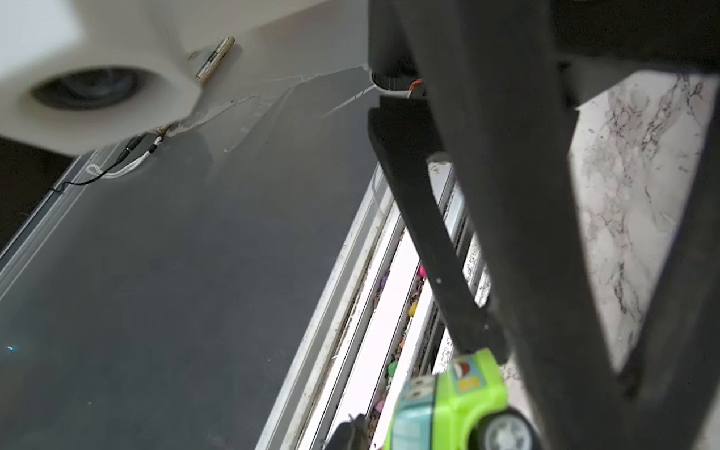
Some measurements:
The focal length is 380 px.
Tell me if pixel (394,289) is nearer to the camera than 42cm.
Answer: yep
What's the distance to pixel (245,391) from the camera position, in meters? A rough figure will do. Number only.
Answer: 0.30
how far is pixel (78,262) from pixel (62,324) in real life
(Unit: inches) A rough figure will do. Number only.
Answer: 3
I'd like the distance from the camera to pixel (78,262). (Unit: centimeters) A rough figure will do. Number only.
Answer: 49
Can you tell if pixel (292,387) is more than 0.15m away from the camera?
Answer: yep
